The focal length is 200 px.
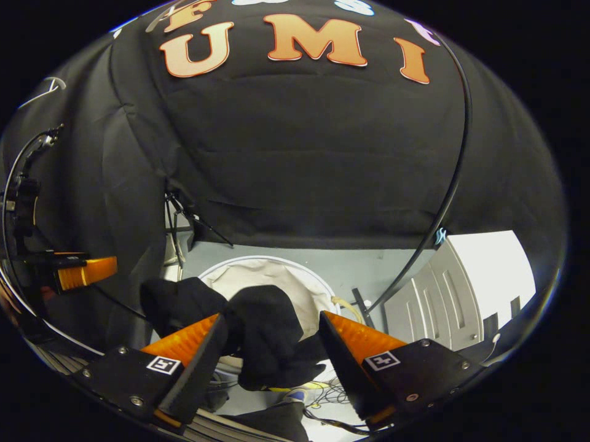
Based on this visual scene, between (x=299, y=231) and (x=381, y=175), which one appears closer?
(x=381, y=175)

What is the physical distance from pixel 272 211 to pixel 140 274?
0.89 metres

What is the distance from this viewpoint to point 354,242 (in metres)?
1.24

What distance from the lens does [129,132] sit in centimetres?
57.3

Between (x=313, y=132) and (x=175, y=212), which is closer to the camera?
(x=313, y=132)

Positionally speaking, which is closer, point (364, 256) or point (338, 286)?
point (338, 286)

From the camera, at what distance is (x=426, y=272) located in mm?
593

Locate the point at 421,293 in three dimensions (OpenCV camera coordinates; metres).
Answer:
(0.493, 0.301, 0.584)

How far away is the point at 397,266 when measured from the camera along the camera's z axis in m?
1.15

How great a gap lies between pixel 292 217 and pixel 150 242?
2.771ft

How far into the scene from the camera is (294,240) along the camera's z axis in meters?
1.25

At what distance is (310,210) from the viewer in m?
1.07

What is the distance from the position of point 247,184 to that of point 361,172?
22.04 inches

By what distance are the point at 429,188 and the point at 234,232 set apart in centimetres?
125.0

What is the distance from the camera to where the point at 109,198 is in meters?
0.58

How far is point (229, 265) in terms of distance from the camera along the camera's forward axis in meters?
0.55

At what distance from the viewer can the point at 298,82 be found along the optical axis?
57.2 centimetres

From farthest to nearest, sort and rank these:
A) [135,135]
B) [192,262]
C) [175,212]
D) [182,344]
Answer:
[192,262] > [175,212] > [135,135] > [182,344]

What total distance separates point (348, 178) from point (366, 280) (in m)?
0.69

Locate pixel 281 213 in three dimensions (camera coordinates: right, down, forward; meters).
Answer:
(-0.073, -0.049, 1.094)

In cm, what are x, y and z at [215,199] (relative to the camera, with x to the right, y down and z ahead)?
(-44.3, -14.2, 103.1)

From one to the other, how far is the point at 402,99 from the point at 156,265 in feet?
5.37

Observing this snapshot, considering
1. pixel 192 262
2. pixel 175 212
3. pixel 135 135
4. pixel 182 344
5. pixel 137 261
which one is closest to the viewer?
pixel 182 344
